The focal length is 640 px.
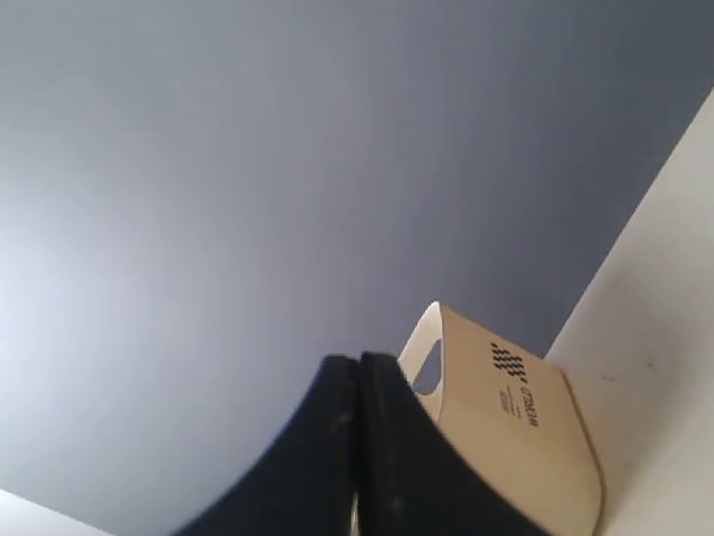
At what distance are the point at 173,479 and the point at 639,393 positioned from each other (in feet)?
3.097

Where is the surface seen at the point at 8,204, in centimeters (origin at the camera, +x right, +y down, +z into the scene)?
(-55.9, -10.2, 103.9)

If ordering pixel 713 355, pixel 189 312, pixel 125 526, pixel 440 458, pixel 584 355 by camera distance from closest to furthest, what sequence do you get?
pixel 440 458 < pixel 713 355 < pixel 584 355 < pixel 189 312 < pixel 125 526

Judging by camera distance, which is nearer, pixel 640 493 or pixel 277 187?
pixel 640 493

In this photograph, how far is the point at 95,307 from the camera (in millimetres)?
1097

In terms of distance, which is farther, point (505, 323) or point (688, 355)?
point (505, 323)

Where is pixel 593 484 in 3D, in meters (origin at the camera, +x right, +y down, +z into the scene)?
(0.183, 0.167, 0.509)

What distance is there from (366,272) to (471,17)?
41.3 centimetres

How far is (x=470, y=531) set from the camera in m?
0.067

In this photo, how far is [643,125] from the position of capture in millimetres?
896

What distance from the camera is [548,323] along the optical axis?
1027mm

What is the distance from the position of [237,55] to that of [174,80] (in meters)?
0.103

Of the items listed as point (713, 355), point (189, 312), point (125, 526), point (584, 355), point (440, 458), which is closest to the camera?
point (440, 458)

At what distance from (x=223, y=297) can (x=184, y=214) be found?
0.152m

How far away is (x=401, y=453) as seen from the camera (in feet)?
0.275

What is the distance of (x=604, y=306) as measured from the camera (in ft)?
2.071

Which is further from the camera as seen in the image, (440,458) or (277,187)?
(277,187)

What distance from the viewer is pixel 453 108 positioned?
91.7 centimetres

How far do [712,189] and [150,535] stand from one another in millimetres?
1165

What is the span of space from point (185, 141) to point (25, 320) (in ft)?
1.432

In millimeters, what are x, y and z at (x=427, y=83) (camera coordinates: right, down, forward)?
(101, -265, 908)

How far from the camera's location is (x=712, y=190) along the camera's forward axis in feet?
1.757

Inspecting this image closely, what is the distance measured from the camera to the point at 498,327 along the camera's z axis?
1.039 m
